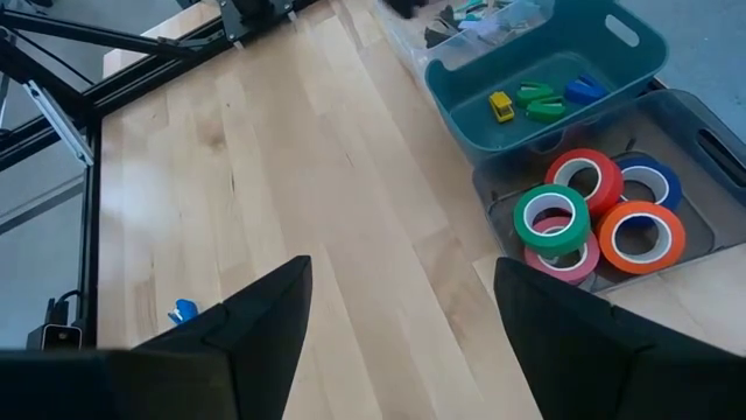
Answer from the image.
With 12 o'clock as straight ahead, which is closer to the direction of the glossy green tape roll for a viewer at the camera looking where it looks: 9 o'clock or 3 o'clock? Format: JSON
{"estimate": "3 o'clock"}
Pushing the glossy green tape roll from its left side in the image, would it travel toward the middle or the edge of the photo? Format: JSON
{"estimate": "the edge"}
